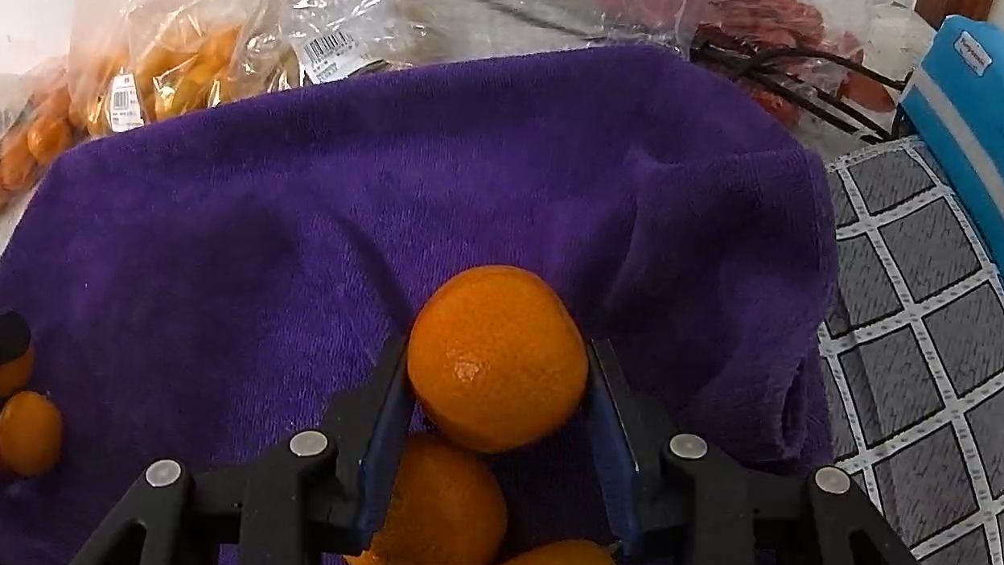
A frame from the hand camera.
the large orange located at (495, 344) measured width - 3.6 centimetres.
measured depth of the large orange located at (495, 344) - 9.5 centimetres.
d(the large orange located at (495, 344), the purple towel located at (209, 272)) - 14.2 centimetres.
